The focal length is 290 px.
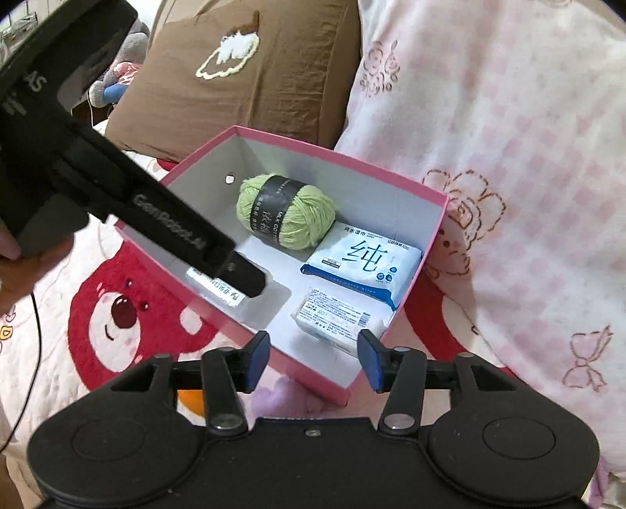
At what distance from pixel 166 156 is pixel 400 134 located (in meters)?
0.427

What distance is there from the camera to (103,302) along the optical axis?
32.1 centimetres

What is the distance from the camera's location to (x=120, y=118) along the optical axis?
0.506 meters

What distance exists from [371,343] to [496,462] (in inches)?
3.17

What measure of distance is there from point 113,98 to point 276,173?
1.013m

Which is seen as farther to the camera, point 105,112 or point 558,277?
point 105,112

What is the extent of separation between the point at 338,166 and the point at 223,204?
7.18 inches

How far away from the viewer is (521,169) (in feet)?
0.640

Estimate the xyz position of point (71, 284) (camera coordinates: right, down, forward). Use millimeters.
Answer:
(-374, 21, 338)

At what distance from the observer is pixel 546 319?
0.205 metres

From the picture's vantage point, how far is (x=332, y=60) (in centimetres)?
29.0

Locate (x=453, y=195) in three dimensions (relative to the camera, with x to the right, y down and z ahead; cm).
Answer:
(13.8, -7.4, 25.6)

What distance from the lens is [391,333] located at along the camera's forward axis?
0.290 m

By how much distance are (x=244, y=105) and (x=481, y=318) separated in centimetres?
39.5

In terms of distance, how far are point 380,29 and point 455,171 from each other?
0.170 metres

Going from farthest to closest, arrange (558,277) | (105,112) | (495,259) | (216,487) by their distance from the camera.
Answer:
(105,112) → (495,259) → (558,277) → (216,487)

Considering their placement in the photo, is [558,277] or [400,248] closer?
[558,277]

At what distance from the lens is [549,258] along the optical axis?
7.85 inches

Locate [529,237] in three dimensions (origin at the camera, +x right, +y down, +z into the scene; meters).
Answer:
(0.197, -0.030, 0.211)

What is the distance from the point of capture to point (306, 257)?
0.343 m

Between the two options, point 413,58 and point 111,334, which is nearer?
point 413,58

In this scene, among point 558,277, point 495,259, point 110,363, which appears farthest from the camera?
point 110,363

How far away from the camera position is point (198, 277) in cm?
30.4
